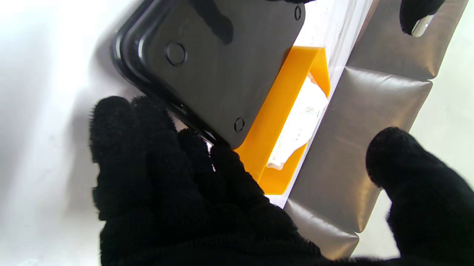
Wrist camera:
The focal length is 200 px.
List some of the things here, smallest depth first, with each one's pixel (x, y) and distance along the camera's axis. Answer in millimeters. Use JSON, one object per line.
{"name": "orange plastic tray", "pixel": [254, 152], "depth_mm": 199}
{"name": "white plastic packet", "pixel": [310, 103], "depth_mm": 248}
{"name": "gray cushioned panel", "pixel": [334, 243], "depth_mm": 466}
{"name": "gray cushioned panel", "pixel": [332, 181], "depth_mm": 502}
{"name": "gray cushioned panel", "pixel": [383, 46], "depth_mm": 516}

